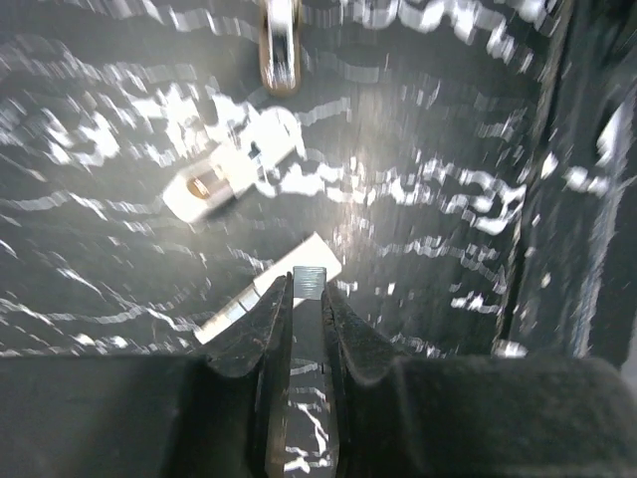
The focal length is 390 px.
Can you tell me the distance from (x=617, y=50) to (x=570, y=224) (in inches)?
5.93

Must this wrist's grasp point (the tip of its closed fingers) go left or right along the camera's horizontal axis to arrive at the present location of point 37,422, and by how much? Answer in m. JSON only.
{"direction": "left", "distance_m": 0.020}

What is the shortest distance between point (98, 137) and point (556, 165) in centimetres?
35.0

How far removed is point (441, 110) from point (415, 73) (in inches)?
1.33

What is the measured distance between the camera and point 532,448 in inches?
1.13

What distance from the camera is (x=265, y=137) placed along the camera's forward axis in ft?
0.848

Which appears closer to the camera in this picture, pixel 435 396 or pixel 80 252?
pixel 435 396

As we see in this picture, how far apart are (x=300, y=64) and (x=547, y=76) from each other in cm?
20.3

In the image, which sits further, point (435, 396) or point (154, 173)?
point (154, 173)

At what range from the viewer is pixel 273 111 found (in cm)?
27.3

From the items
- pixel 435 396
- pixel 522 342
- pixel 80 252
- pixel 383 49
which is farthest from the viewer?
pixel 522 342

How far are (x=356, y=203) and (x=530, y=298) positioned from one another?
0.169 metres

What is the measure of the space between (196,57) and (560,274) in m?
0.332

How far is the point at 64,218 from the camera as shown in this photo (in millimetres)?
254

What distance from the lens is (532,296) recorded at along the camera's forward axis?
0.321 meters

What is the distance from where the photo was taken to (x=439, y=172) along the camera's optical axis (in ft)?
0.980

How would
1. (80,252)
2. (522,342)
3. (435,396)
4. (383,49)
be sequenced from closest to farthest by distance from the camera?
(435,396) → (80,252) → (383,49) → (522,342)

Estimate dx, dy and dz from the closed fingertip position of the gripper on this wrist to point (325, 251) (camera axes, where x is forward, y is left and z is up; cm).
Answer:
(11.5, -1.2, 1.2)

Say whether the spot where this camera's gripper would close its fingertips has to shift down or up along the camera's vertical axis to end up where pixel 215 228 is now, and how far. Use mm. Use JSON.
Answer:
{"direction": "up", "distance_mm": 28}

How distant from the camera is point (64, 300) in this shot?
0.257 meters

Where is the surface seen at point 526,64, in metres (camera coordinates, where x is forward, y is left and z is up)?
(0.307, -0.171, 0.141)

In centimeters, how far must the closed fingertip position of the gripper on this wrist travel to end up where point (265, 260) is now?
13.3

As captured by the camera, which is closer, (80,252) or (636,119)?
(80,252)

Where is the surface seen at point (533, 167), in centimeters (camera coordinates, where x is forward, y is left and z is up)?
(31.5, -18.1, 6.0)

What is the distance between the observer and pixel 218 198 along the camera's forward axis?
22.6cm

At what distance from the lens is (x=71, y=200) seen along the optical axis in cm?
25.5

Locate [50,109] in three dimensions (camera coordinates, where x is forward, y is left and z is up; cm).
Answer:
(25.0, 16.9, 8.6)
